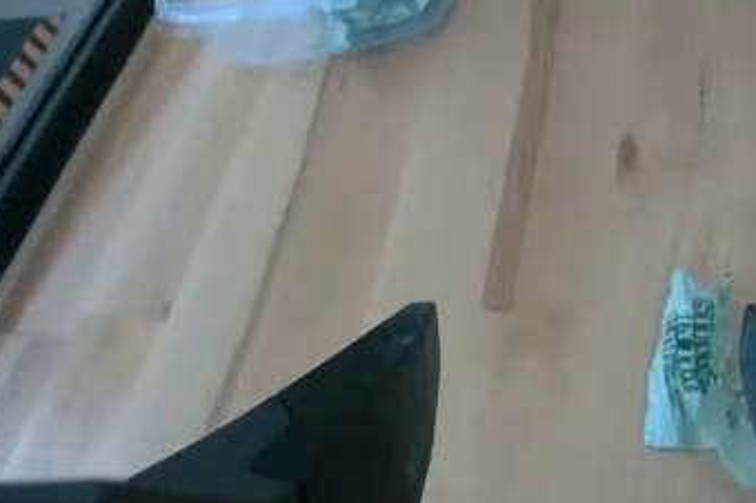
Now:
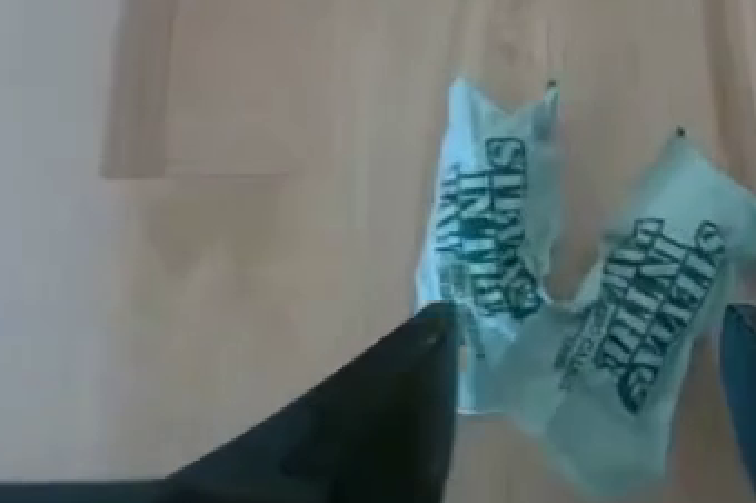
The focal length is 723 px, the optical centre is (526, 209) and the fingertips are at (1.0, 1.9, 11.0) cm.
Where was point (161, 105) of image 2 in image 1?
[514, 274]
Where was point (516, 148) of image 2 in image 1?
[708, 305]
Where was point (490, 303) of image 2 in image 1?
[690, 386]
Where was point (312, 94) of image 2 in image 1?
[596, 273]
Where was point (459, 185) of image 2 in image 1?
[676, 321]
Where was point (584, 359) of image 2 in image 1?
[740, 416]
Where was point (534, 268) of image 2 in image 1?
[715, 369]
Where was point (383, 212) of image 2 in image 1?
[633, 338]
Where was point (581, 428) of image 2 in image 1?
[742, 456]
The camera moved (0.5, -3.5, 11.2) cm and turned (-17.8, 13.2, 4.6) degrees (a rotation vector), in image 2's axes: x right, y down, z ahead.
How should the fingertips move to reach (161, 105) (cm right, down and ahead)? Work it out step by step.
Same point in image 1: (514, 274)
Lens distortion: small
Without the rotation = (514, 274) rotated by (17.8, -13.2, -4.6) degrees = (337, 52)
Shift in x = 337 - 161 = 176 px
Pixels from centre = 337 - 526 = -189 px
Depth = (focal length * move right - pixels from centre * move ahead) / shift = (723 * 0.5 - (-189) * 11.2) / 176 = (361.5 - (-2116.8)) / 176 = 2478.3 / 176 = 14.1 cm
Right of the camera = (x - centre x) * depth / focal length = (161 - 526) * 14.1 / 723 = -7.1 cm
Down from the camera = (y - centre y) * depth / focal length = (105 - 209) * 14.1 / 723 = -2.0 cm
From the fingertips = (right, down, depth) - fingertips = (-7.1, -2.0, 14.1) - (1.0, 1.9, 11.0) = (-8.1, -3.9, 3.1) cm
Between the fingers? no
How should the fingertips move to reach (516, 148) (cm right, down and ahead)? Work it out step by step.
Same point in image 1: (708, 305)
Lens distortion: small
Without the rotation = (708, 305) rotated by (17.8, -13.2, -4.6) degrees = (535, 70)
Shift in y = 70 - 148 = -78 px
Pixels from centre = 70 - 209 = -139 px
Depth = (focal length * move down - pixels from centre * move ahead) / shift = (723 * (-3.5) - (-139) * 11.2) / (-78) = (-2530.5 - (-1556.8)) / (-78) = -973.7 / (-78) = 12.5 cm
Right of the camera = (x - centre x) * depth / focal length = (516 - 526) * 12.5 / 723 = -0.2 cm
Down from the camera = (y - centre y) * depth / focal length = (148 - 209) * 12.5 / 723 = -1.1 cm
From the fingertips = (right, down, depth) - fingertips = (-0.2, -1.1, 12.5) - (1.0, 1.9, 11.0) = (-1.2, -3.0, 1.5) cm
Between the fingers? no
